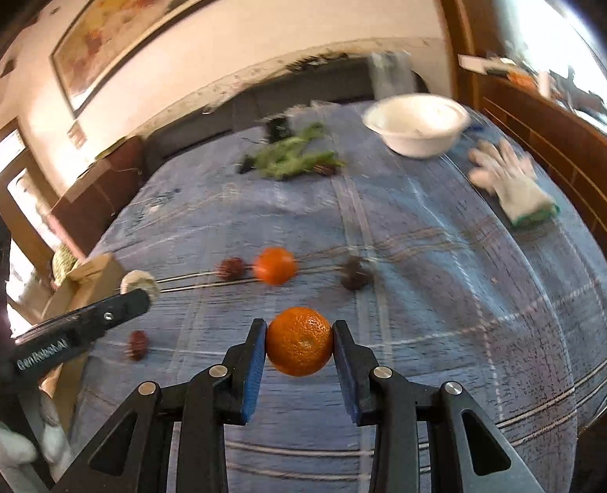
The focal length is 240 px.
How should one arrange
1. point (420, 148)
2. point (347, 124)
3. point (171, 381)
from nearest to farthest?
point (171, 381), point (420, 148), point (347, 124)

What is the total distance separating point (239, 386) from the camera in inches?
2.63

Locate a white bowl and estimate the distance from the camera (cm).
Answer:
[416,125], 30.8 cm

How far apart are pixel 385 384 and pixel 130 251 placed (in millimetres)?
413

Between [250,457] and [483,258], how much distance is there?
21.7 cm

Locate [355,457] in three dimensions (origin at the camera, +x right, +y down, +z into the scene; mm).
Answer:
(30, 115, 91)

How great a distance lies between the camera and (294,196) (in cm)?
27.2

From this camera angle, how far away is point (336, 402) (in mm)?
120

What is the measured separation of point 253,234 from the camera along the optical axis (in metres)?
0.25

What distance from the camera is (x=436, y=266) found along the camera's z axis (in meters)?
0.16

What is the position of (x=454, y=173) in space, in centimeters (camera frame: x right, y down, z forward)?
(17.5, -8.8, 23.2)

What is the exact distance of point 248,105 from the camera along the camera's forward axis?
113.0cm

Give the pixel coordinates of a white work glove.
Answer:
[508, 177]

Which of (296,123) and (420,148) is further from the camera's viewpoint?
(296,123)

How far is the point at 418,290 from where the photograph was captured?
0.16 meters

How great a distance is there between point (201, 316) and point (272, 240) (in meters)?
0.10

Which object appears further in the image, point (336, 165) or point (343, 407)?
point (336, 165)

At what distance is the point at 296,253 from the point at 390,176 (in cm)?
14.4

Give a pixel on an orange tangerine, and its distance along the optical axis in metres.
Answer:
(300,340), 0.103 metres

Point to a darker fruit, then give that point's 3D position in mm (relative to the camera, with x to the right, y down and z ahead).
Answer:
(354,275), at (36, 20, 167)

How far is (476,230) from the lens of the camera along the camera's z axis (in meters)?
0.17
